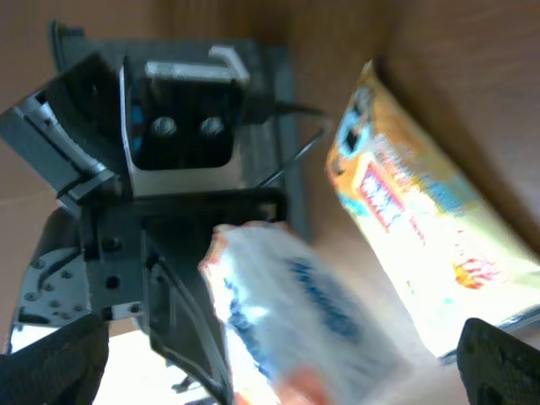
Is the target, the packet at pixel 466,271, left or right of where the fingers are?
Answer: Right.
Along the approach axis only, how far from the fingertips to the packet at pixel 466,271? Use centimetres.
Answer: About 12.6 centimetres.
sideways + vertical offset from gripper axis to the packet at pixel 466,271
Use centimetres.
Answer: 11.9 centimetres right, 6.9 centimetres down.
